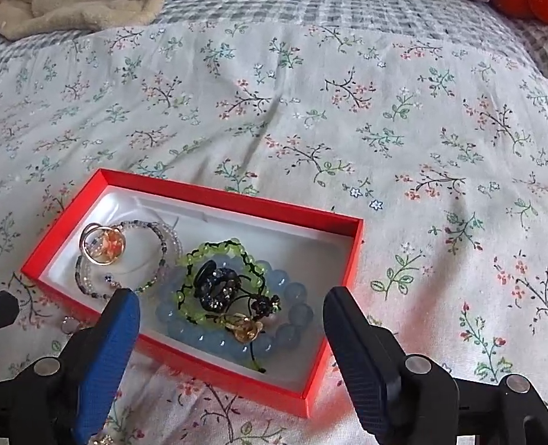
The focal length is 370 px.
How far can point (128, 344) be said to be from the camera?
0.09 meters

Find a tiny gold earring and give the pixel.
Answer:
(102, 442)

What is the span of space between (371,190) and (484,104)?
0.19 m

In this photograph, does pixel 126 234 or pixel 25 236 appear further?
pixel 25 236

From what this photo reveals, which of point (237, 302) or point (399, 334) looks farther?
point (399, 334)

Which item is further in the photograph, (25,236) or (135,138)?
(135,138)

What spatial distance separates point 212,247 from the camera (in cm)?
18.2

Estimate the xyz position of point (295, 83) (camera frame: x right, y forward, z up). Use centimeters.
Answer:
(2.5, 37.2, 14.8)

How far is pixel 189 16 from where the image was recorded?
0.44 m

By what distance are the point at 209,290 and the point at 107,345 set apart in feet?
0.29

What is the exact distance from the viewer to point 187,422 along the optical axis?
169 millimetres

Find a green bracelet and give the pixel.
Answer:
(203, 248)

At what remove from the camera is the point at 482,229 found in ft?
0.75

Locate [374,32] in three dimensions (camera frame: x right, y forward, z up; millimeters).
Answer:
(123, 372, 217)

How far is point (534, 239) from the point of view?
0.726ft

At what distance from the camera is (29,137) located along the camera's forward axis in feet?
1.16

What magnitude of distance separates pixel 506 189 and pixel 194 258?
0.25 metres

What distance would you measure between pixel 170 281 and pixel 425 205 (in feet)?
0.60

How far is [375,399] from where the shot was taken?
0.07m
